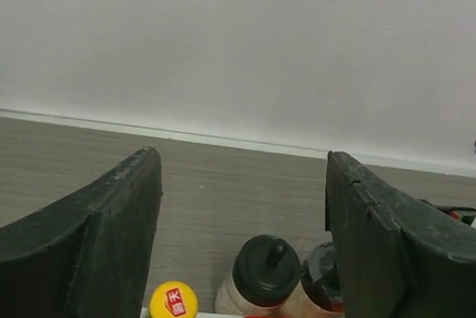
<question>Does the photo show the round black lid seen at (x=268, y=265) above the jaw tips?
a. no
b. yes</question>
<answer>a. no</answer>
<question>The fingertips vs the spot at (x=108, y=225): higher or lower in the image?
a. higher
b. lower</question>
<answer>a. higher</answer>
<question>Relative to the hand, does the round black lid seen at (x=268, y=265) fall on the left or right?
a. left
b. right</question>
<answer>b. right</answer>
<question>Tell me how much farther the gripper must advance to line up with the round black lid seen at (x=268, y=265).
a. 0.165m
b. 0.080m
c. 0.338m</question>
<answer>b. 0.080m</answer>
